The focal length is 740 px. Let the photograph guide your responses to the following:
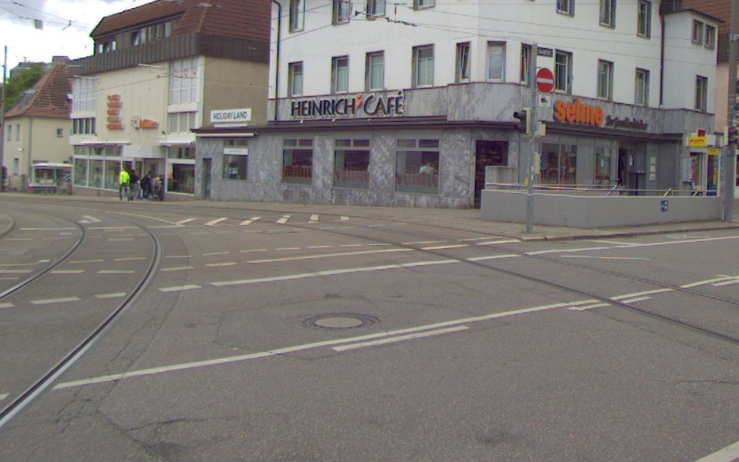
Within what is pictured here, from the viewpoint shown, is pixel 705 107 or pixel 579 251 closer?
pixel 579 251

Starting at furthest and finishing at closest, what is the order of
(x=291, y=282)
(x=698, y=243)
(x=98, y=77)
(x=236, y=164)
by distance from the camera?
(x=98, y=77), (x=236, y=164), (x=698, y=243), (x=291, y=282)

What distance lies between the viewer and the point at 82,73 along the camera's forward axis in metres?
54.5

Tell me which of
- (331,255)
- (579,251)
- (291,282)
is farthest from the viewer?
(579,251)

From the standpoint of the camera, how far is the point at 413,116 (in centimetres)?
2783

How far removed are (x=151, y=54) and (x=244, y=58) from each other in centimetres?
652

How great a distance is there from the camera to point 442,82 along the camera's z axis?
88.5 feet

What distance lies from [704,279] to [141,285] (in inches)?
272

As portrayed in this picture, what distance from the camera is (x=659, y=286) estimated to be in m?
8.81

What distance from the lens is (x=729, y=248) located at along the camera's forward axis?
13.0 meters

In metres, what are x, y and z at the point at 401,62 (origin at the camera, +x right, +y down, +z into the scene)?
(1.28, -6.37, 28.65)

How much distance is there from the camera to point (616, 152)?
108 ft

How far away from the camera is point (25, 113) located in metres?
64.7

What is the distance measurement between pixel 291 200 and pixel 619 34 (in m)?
15.4

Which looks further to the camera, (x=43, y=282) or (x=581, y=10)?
(x=581, y=10)

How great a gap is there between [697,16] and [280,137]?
65.9 ft

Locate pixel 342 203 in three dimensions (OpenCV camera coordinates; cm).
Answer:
(-92, -91, 2547)

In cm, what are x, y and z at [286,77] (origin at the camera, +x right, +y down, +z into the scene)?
(-394, -697, 3473)

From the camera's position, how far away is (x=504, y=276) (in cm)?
947

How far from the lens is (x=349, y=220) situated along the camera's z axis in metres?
18.8

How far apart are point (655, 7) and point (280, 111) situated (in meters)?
18.0

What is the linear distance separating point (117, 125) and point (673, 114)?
3486 centimetres

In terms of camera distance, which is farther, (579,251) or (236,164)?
(236,164)
